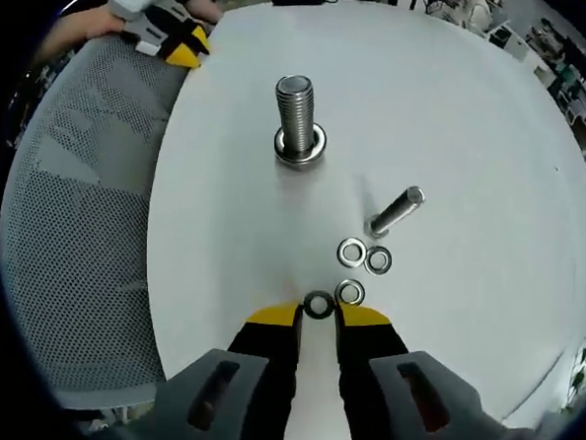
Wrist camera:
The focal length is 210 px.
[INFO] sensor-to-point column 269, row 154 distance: 6.1 inches
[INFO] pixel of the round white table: column 455, row 126
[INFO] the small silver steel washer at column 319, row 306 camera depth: 4.9 inches
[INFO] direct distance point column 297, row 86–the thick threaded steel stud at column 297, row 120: 0.8 inches
